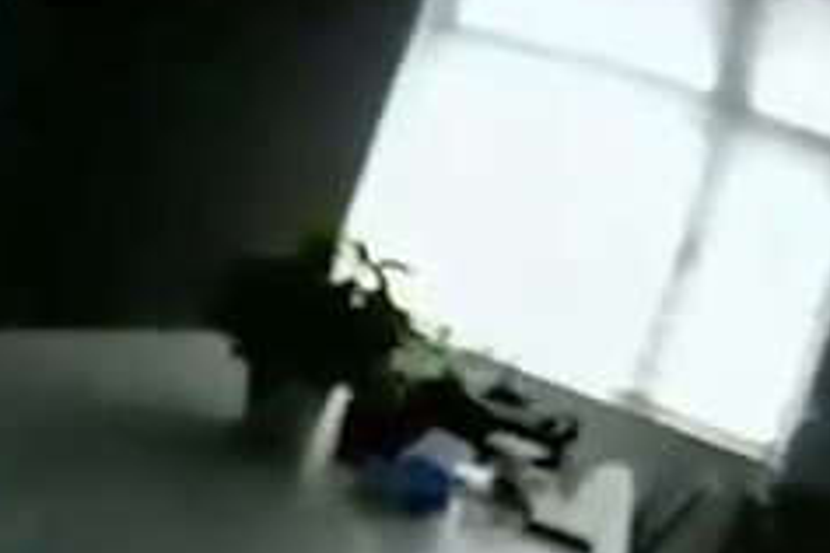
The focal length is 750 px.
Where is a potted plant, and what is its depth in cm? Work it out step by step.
Location: (316, 323)
Edges: (244, 360), (404, 308)
Size in the image = √((404 − 244)² + (360 − 308)²) = 168 px
Real size ≈ 26.4 cm
Depth = focal length × real size ÷ size in the image = 750 × 26.4 ÷ 168 = 117.9 cm
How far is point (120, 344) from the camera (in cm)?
149.4
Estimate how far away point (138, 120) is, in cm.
272.3
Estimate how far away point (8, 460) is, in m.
0.78
